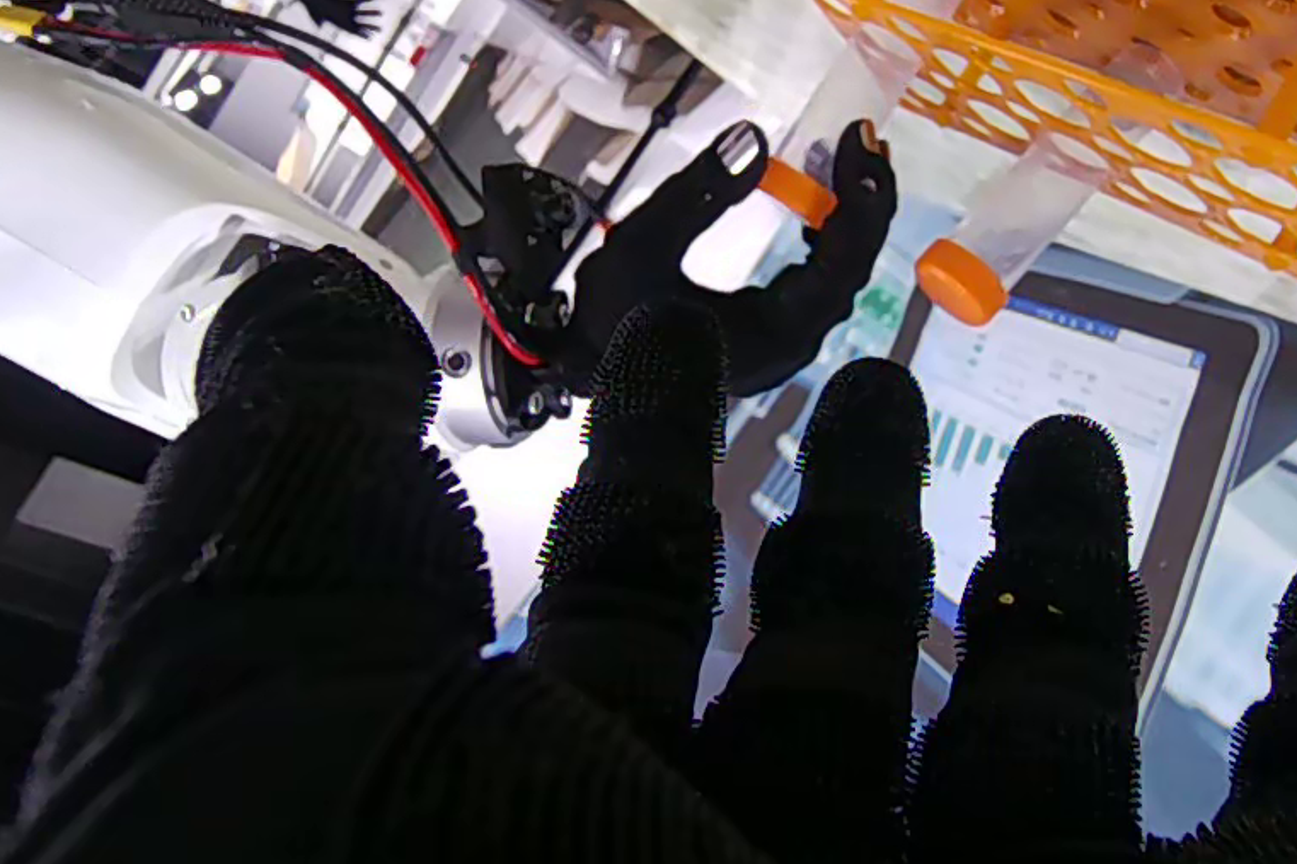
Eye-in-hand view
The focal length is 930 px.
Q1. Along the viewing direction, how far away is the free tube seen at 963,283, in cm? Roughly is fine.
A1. Approximately 32 cm.

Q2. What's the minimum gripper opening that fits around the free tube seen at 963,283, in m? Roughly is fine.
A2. Best guess: 0.03 m.

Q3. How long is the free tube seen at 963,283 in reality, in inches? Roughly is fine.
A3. Probably 3 in.

